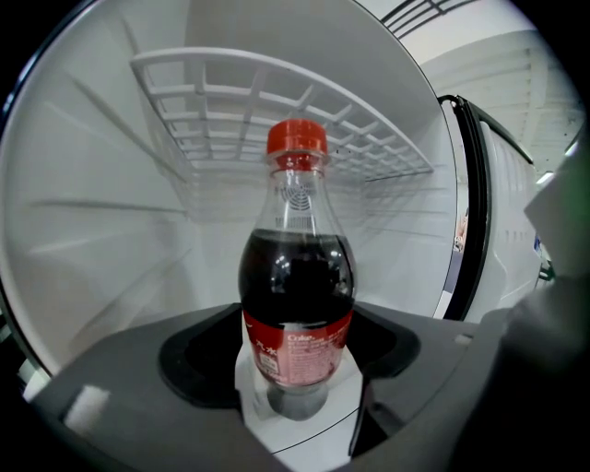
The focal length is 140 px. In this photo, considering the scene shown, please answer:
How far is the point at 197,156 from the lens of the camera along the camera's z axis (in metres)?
0.148

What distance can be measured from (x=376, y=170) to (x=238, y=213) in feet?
0.831

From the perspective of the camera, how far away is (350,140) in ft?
0.415

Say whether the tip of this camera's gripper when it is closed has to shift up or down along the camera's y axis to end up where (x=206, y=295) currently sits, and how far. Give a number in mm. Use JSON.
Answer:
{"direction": "down", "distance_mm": 45}

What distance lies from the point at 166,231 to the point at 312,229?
125 mm

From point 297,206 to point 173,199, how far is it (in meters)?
0.129

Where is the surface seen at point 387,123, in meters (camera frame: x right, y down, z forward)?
(0.080, -0.096, 0.087)

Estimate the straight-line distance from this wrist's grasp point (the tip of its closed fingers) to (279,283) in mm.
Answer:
48

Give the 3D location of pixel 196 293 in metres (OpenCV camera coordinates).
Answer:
(-0.142, 0.085, 0.169)

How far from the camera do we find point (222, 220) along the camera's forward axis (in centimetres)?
19.4

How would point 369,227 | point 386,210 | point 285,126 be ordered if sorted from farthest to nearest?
point 369,227 > point 386,210 > point 285,126

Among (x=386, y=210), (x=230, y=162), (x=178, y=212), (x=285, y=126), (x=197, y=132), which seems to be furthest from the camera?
(x=386, y=210)

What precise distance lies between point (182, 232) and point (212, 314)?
0.107m

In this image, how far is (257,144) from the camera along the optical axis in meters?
0.140

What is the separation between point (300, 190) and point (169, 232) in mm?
124

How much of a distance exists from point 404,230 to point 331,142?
0.220 metres

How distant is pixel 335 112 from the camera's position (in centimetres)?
19.6

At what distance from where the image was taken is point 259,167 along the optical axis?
0.204 meters

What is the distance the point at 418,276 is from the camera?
0.208m

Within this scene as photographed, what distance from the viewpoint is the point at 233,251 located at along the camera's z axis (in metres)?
0.208

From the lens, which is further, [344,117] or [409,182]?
[409,182]

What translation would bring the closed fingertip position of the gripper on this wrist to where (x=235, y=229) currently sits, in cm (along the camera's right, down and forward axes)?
(-9.9, -6.2, 9.4)

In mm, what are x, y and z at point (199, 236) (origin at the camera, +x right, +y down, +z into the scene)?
(-140, 2, 181)

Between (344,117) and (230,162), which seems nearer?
(344,117)

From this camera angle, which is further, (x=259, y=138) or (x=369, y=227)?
(x=369, y=227)

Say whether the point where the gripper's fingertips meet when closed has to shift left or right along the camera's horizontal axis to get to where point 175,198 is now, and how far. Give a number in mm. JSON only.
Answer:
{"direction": "left", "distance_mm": 133}

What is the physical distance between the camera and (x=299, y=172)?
0.081m
